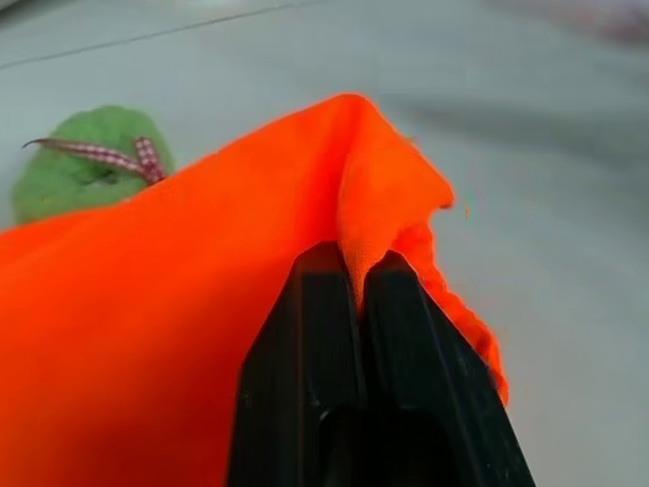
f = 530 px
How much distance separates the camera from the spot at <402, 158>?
10.8 centimetres

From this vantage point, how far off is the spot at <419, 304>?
7.1 centimetres

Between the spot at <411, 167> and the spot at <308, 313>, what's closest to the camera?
The spot at <308, 313>

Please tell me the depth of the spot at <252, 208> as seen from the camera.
12.3 centimetres

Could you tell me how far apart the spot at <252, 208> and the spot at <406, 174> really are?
3.8 centimetres

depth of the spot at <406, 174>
10.4 centimetres

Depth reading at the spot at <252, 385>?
6.4 centimetres

